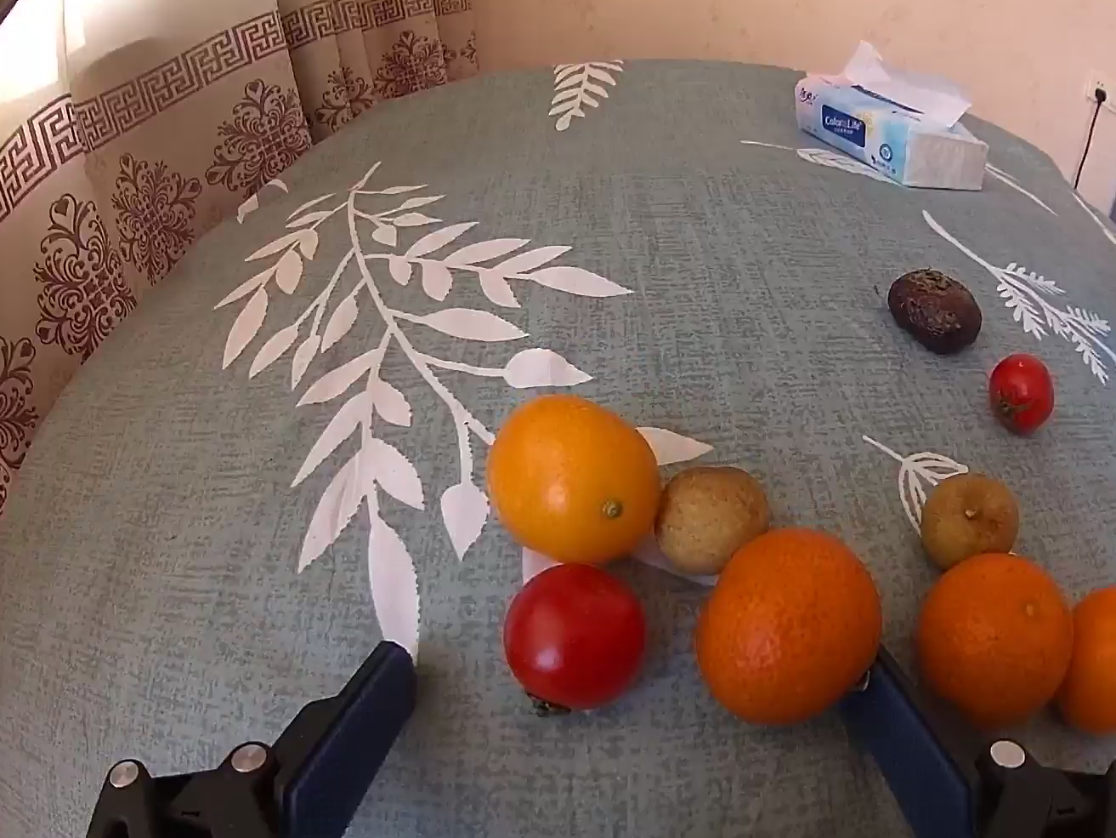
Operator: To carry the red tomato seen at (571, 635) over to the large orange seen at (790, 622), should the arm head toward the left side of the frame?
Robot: no
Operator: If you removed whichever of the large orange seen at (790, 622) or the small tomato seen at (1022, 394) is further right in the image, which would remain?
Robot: the large orange
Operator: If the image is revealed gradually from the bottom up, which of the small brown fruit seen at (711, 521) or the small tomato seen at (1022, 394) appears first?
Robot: the small brown fruit
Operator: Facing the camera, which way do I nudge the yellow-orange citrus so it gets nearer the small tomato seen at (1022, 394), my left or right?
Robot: left
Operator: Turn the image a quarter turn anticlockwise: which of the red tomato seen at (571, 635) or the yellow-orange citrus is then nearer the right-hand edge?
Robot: the red tomato
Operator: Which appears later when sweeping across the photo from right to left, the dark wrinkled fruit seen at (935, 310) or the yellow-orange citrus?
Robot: the yellow-orange citrus
